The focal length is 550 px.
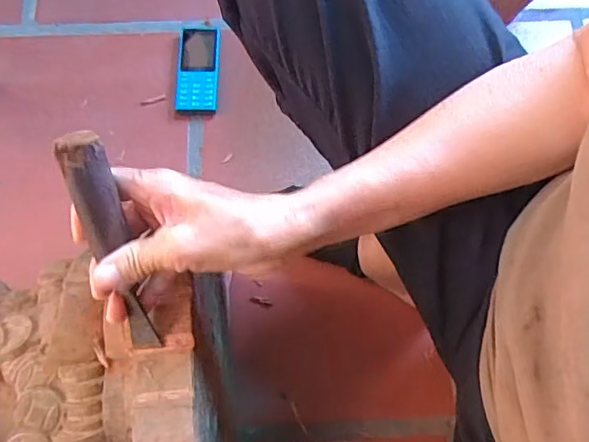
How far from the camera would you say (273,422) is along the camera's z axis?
56.1cm

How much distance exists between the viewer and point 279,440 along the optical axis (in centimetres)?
55.5

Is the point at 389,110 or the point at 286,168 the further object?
the point at 286,168

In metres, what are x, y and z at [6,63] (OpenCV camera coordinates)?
(-0.377, -0.207, 0.713)

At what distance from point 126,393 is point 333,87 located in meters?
0.245

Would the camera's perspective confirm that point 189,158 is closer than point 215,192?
No

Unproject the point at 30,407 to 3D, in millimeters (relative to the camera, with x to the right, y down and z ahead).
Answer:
(-179, 126, 370)

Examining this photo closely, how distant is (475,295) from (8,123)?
584mm

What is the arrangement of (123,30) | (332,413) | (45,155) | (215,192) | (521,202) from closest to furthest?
(215,192)
(521,202)
(332,413)
(45,155)
(123,30)

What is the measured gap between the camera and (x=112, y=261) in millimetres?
325

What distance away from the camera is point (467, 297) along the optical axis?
398 millimetres

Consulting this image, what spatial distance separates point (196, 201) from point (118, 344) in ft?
0.443

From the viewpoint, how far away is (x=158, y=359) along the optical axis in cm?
36.7

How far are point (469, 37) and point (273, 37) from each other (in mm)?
125

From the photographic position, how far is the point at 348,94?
1.173 feet

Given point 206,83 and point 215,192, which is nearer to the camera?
point 215,192

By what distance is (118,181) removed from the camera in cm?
33.3

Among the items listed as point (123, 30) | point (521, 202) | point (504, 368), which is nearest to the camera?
point (504, 368)

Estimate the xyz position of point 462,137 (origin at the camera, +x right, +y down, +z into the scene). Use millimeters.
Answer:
(102, -51, 333)

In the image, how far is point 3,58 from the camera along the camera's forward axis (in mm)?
717

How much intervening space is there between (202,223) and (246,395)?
0.307 meters

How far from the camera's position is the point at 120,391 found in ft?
1.214

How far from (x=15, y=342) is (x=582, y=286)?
1.186ft
